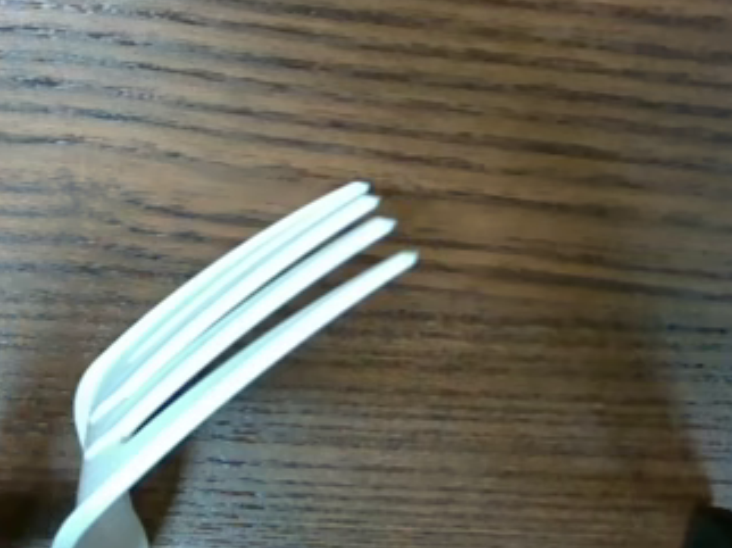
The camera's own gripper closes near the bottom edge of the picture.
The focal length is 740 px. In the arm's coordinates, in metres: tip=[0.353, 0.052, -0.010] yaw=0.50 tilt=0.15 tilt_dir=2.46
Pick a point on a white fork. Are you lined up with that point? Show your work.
White fork: at (271, 269)
Spot straight below the gripper: (334, 529)
Gap right in the image ≈ -0.007 m
Gap up in the image ≈ 0.037 m
Image right, in the arm's axes = (cos(yaw), sin(yaw)) = (cos(0.50), sin(0.50)) = (0.878, 0.479)
Image up, in the arm's axes = (-sin(yaw), cos(yaw)) = (-0.479, 0.878)
Move = gap right × image right + gap up × image up = -0.007 × (0.878, 0.479) + 0.037 × (-0.479, 0.878) = (-0.024, 0.029) m
Target = tip + move = (0.353, 0.052) + (-0.024, 0.029) = (0.329, 0.081) m
Length of the move = √((-0.024)² + 0.029²) = 0.038 m
Lined up (within 0.02 m)? 0.038 ≥ 0.02, so no
